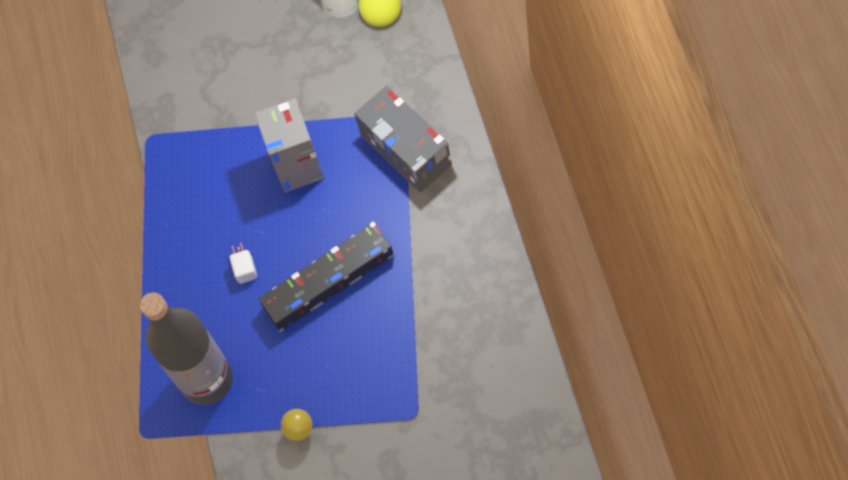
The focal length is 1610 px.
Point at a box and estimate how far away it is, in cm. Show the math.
Position in the image: (326, 276)
Edge pixels: (268, 315), (384, 237)
Size in pixels = √((384 - 268)² + (315 - 237)²) = 140 px
Physical size ≈ 19.6 cm
Depth = focal length · physical size / size in pixels = 1610 · 19.6 / 140 = 225.4 cm
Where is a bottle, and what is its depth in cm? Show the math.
Position in the image: (186, 351)
Edge pixels: (160, 364), (206, 330)
Size in pixels = √((206 - 160)² + (364 - 330)²) = 57 px
Physical size ≈ 7.2 cm
Depth = focal length · physical size / size in pixels = 1610 · 7.2 / 57 = 203.4 cm
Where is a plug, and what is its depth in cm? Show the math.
Position in the image: (243, 265)
Edge pixels: (238, 248), (247, 280)
Size in pixels = √((247 - 238)² + (280 - 248)²) = 33 px
Physical size ≈ 4.8 cm
Depth = focal length · physical size / size in pixels = 1610 · 4.8 / 33 = 234.2 cm
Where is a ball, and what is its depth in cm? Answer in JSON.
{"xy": [296, 424], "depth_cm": 216.7}
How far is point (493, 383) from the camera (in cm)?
220.9
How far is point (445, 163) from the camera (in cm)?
231.7
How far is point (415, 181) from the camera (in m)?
2.30
